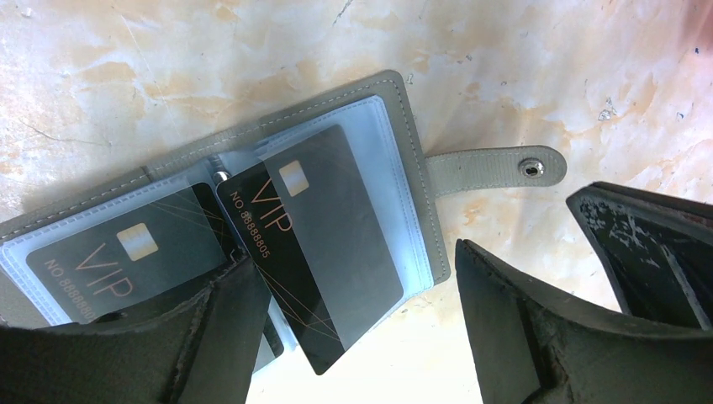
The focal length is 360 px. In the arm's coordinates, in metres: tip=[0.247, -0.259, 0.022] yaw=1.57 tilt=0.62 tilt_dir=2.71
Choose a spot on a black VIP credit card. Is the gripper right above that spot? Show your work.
Black VIP credit card: pixel (295, 201)
Where the gripper would land: (360, 246)
Error right in the picture ≈ -0.027 m
Error up in the picture ≈ 0.023 m
Picture right, in the arm's axes = (cos(yaw), sin(yaw)) = (cos(1.57), sin(1.57)) = (0.001, 1.000)
Picture up, in the arm's axes = (-sin(yaw), cos(yaw)) = (-1.000, 0.001)
Move = error right * picture right + error up * picture up = -0.027 * (0.001, 1.000) + 0.023 * (-1.000, 0.001) = (-0.023, -0.027) m
Target = tip + move = (0.247, -0.259) + (-0.023, -0.027) = (0.224, -0.286) m
Length of the move = sqrt((-0.023)^2 + (-0.027)^2) = 0.035 m
Lined up (within 0.02 m)? 0.035 >= 0.02, so no
